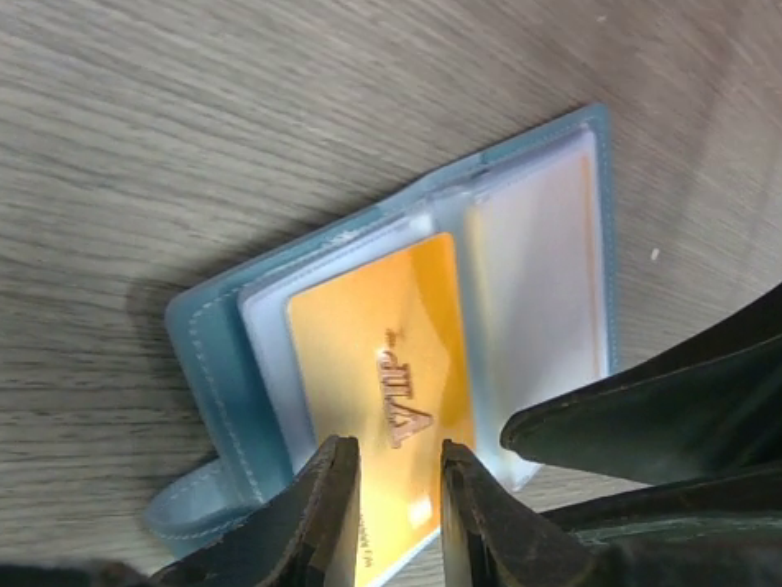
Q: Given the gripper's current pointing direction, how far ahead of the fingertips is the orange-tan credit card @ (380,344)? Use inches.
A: 1.1 inches forward.
